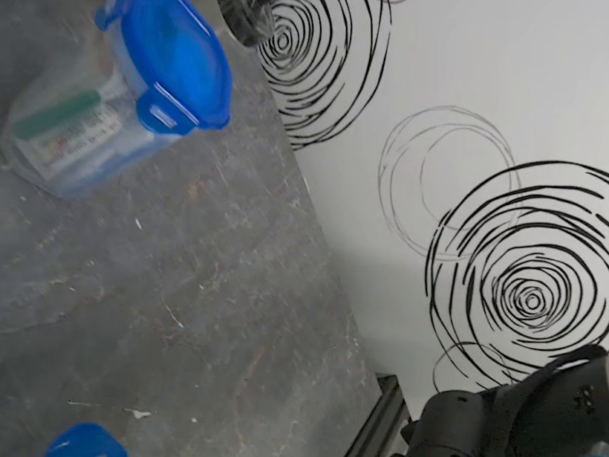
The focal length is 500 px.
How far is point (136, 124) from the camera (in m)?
0.304
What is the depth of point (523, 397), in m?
0.258
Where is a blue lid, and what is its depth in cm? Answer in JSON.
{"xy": [172, 45], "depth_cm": 29.3}
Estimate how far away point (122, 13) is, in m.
0.270
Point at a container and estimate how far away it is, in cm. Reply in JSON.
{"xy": [142, 85], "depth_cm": 27.8}
